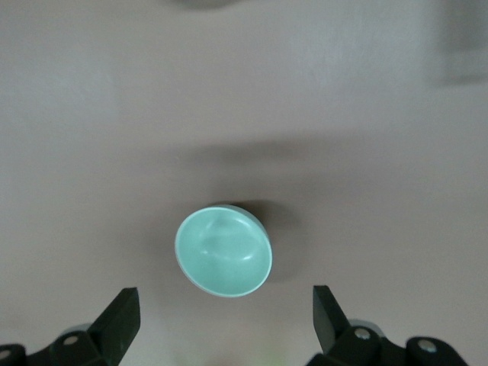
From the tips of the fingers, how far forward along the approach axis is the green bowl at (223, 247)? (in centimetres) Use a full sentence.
Moving straight along its axis, the tool tip reaches the level of the green bowl at (223, 247) after 27 centimetres.
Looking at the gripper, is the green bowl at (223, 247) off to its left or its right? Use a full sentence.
To grasp the green bowl at (223, 247), the jaws have to slide left.
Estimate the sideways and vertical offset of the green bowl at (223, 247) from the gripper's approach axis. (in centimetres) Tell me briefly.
Move 2 centimetres left and 7 centimetres down.
